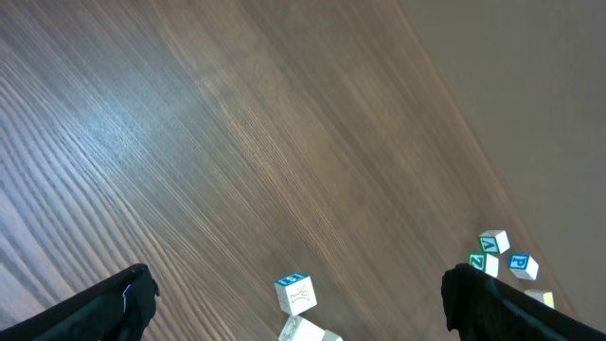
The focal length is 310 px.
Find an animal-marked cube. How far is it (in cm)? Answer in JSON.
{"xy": [294, 287], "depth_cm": 30.5}
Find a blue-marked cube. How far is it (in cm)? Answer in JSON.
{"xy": [493, 238], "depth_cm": 48.6}
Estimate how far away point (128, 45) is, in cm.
29.7
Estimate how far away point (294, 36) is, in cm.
39.7
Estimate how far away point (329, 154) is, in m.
0.391
